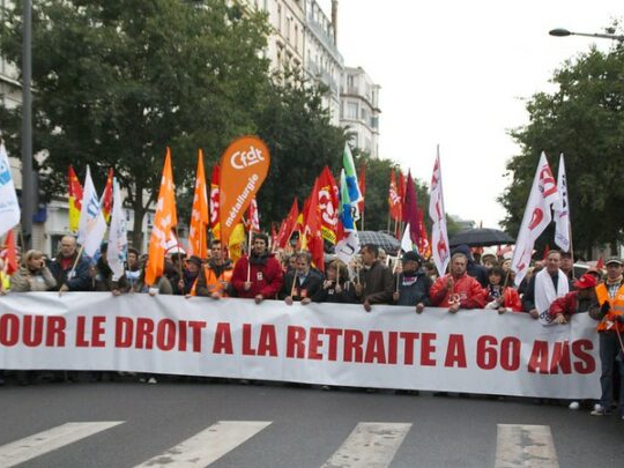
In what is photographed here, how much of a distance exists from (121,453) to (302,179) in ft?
105

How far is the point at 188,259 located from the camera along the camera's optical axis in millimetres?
13468

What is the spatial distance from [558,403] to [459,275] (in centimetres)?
179

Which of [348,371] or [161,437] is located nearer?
[161,437]

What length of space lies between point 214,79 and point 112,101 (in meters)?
2.38

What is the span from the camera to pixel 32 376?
12.0 meters

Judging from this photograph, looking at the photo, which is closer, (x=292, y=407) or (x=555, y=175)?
(x=292, y=407)

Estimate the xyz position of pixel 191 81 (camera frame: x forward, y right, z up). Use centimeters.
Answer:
(2215, -270, 341)

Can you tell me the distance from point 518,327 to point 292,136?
2750 centimetres

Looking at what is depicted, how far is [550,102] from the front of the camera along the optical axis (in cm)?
3562

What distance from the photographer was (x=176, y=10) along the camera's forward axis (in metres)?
21.7

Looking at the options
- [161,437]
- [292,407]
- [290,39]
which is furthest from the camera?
[290,39]

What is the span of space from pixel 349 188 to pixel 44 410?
5831 millimetres

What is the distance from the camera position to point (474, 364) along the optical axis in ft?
36.4

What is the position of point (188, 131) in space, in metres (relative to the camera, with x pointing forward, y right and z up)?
(23.02, -2.86, 2.39)

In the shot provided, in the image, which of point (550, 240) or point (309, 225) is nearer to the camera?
point (309, 225)

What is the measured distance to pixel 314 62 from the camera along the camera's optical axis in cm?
7471

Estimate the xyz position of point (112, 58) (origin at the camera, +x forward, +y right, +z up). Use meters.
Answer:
(22.16, -4.47, 3.93)

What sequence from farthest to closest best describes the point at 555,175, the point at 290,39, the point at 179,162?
the point at 290,39, the point at 555,175, the point at 179,162

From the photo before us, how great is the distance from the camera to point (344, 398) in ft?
35.4

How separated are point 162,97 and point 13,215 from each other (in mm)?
9768

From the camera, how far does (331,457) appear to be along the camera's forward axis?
736 centimetres

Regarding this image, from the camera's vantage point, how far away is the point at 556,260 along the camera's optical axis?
10.9 m
